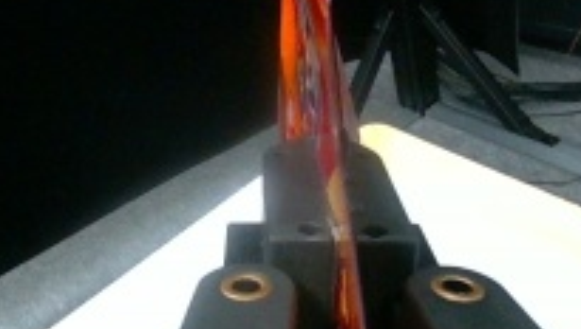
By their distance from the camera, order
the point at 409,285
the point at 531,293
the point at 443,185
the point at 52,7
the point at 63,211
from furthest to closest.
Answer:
the point at 63,211 > the point at 52,7 > the point at 443,185 > the point at 531,293 > the point at 409,285

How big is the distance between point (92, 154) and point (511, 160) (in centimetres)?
94.8

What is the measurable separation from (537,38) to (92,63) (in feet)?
3.817

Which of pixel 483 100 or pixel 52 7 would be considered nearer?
pixel 52 7

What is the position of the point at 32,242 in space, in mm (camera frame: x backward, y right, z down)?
(-1266, -543, 164)

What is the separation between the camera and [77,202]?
1.285 metres

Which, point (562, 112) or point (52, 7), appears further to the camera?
point (562, 112)

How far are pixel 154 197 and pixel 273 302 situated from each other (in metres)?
1.571

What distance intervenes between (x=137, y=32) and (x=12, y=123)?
289mm

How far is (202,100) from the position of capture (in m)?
1.351

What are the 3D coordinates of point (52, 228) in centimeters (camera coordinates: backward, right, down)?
(-127.9, -50.5, 13.5)

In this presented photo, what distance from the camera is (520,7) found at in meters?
1.637

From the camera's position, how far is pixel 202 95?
1.342 meters

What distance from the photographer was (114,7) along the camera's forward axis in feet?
3.684

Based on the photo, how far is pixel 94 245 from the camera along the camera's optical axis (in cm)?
149.8

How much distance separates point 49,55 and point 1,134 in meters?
0.170

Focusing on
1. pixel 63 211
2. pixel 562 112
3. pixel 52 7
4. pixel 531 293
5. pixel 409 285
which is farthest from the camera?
pixel 562 112

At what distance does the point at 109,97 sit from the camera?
120.0 centimetres

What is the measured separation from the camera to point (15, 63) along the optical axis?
1.050 metres

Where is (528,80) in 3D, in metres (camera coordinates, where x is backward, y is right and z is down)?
(-1.660, 0.625, -0.221)

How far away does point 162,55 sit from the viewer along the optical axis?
123.5 cm

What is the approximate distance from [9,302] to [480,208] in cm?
125.0

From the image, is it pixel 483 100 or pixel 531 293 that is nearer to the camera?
pixel 531 293
